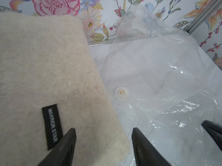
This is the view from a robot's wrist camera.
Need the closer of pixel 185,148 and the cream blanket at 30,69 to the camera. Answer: cream blanket at 30,69
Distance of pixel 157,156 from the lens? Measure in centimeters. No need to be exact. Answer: 6
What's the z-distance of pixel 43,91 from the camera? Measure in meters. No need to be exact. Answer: 0.13
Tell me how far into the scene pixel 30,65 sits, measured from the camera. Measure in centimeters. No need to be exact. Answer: 15
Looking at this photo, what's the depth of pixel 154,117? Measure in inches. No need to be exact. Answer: 14
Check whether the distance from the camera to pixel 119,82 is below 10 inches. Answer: no
